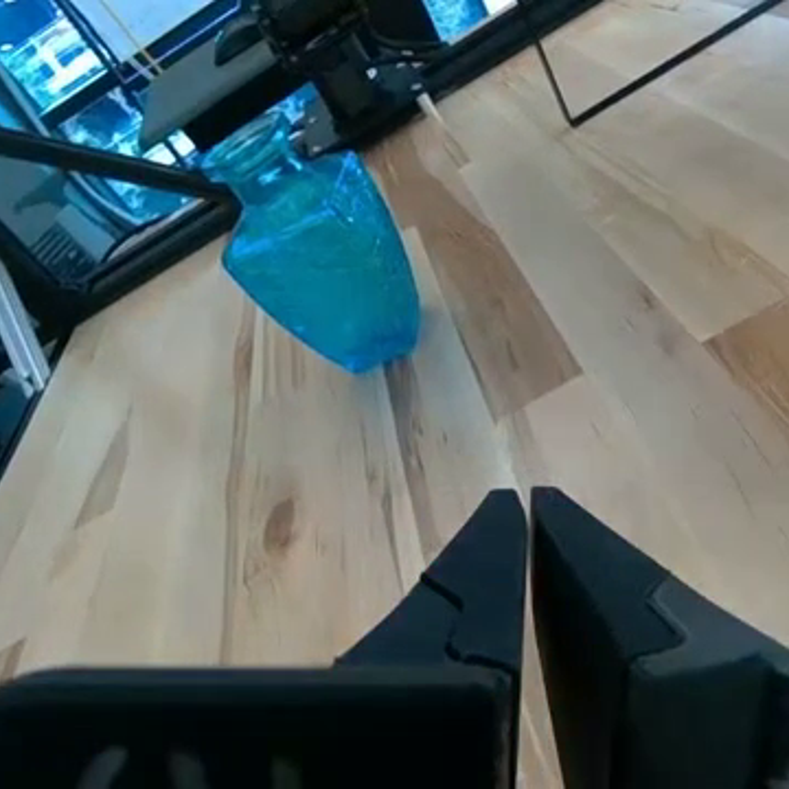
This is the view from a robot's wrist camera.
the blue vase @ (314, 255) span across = 0.08 m
